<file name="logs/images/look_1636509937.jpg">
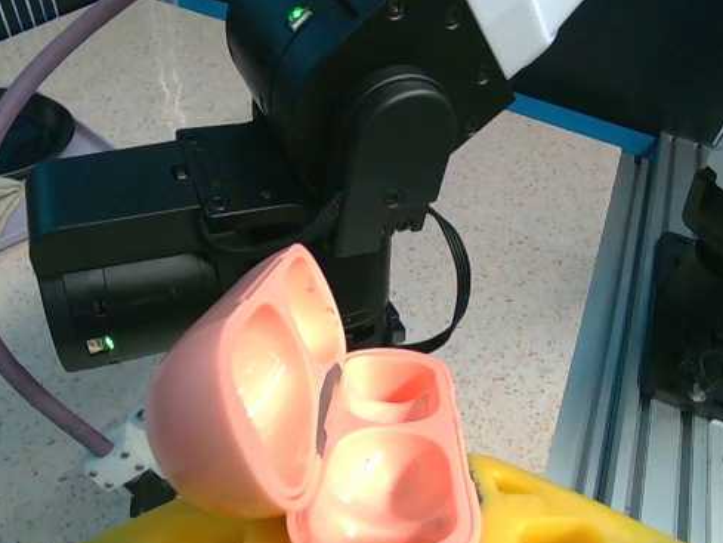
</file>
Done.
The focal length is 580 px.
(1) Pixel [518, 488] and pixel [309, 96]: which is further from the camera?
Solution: Pixel [309, 96] is farther.
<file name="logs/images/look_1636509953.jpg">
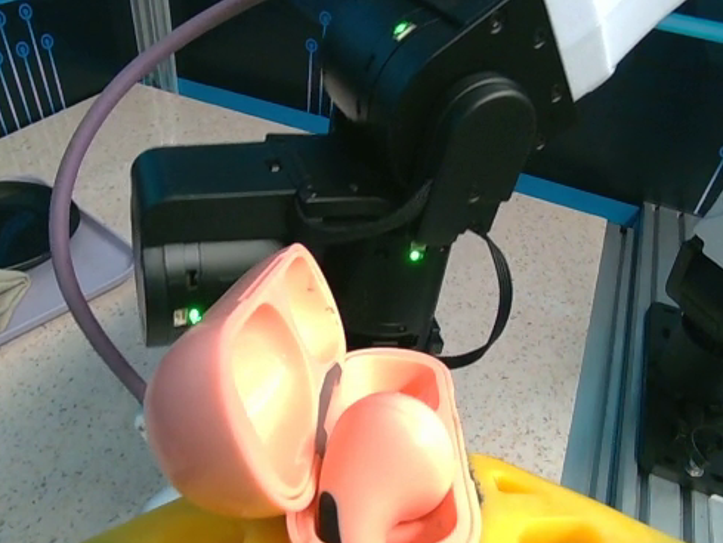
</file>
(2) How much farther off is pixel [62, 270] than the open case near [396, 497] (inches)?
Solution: About 5.8 inches.
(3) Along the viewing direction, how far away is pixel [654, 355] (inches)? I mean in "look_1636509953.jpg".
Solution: Its depth is about 19.4 inches.
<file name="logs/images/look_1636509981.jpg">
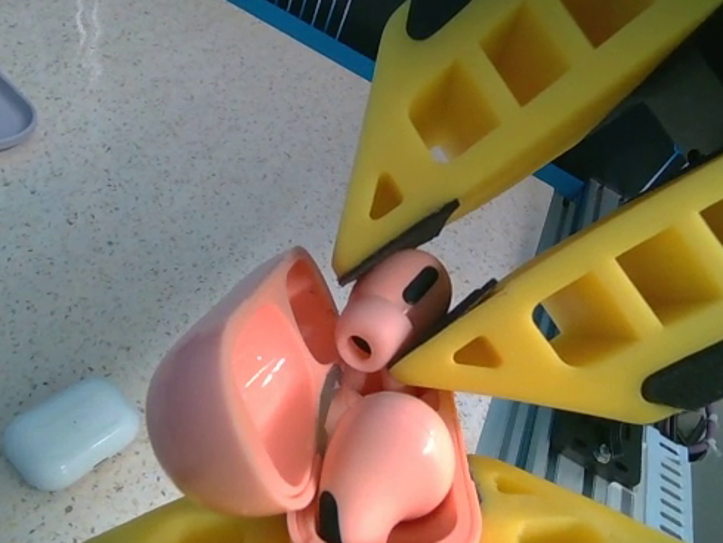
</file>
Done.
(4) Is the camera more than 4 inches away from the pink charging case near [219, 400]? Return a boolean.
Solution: false
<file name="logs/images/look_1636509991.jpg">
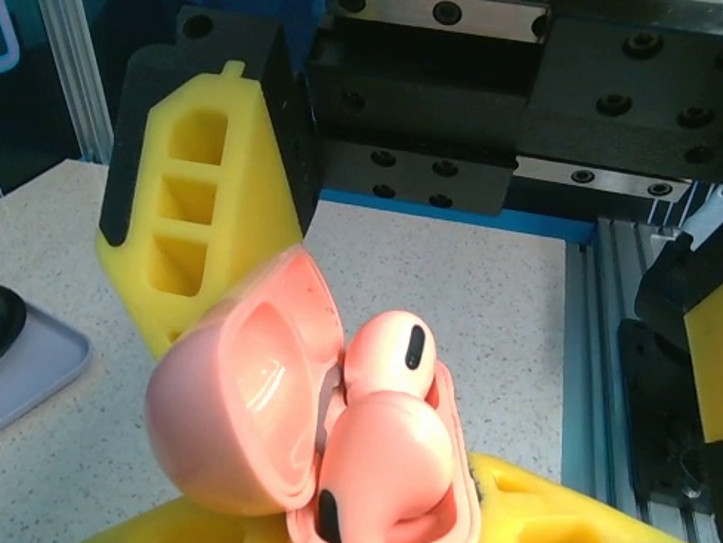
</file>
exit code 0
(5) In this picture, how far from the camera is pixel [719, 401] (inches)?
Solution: It's 4.3 inches away.
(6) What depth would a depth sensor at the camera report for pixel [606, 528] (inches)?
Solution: It's about 2.6 inches away.
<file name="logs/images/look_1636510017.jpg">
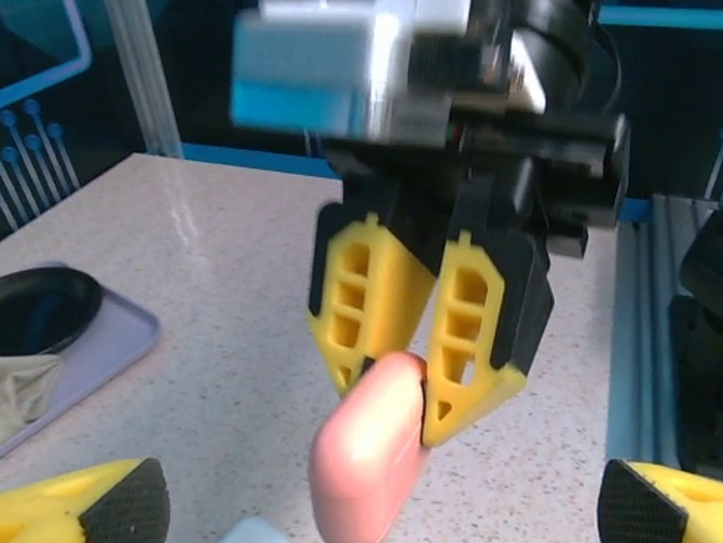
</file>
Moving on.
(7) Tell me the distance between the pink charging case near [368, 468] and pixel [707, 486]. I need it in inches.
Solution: roughly 3.4 inches
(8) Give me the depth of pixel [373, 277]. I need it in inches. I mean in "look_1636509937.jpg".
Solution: Maybe 8.5 inches.
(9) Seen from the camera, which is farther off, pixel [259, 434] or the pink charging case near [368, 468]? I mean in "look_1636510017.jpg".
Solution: The more distant is pixel [259, 434].
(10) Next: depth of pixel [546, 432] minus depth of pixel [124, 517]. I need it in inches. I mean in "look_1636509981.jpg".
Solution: by 5.2 inches
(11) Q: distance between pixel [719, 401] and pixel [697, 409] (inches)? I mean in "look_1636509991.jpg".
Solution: Straight line: 14.9 inches.
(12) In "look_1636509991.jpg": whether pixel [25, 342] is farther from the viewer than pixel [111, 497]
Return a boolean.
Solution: true
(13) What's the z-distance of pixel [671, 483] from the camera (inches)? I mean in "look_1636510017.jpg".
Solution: It's about 3.1 inches away.
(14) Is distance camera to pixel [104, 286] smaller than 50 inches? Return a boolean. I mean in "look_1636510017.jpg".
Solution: true
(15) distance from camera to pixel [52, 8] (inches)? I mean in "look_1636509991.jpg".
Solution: It's roughly 30.0 inches from the lens.
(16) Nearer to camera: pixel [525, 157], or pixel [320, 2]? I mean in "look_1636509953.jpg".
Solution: I'd say pixel [525, 157].
